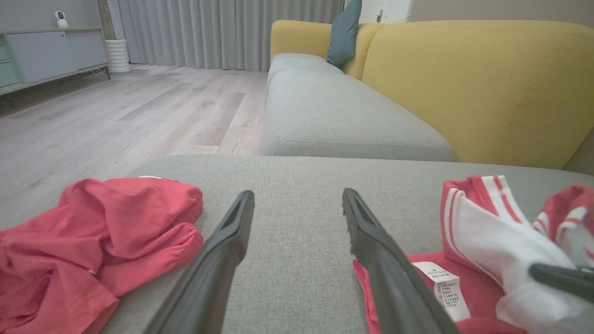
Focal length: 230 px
Which object has the greater depth, the point at <333, 201> or the garment at <478, 232>? the point at <333, 201>
Compare the depth of the point at <76, 306> and the point at <328, 35>; which is closer to the camera? the point at <76, 306>
Work out how far the point at <64, 273> is from the camera's viewpoint. A rough figure will do. 6 inches
